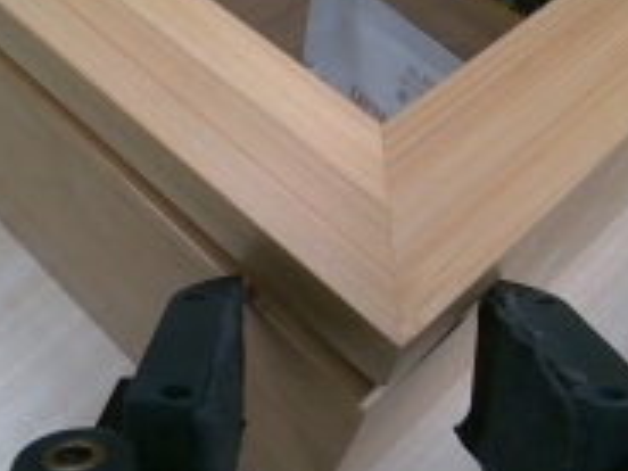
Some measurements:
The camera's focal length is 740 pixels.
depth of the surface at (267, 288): 90 mm
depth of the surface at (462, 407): 177 mm
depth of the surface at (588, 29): 105 mm
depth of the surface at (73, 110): 102 mm
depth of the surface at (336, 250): 82 mm
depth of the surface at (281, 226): 83 mm
